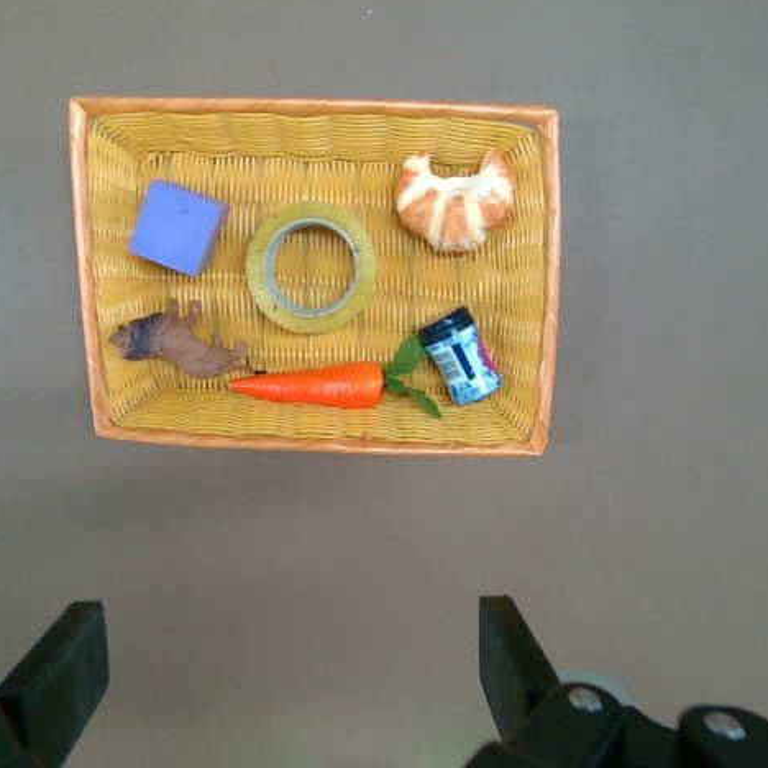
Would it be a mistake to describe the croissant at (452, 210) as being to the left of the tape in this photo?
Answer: Yes
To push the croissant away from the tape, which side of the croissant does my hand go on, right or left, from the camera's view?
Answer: Left
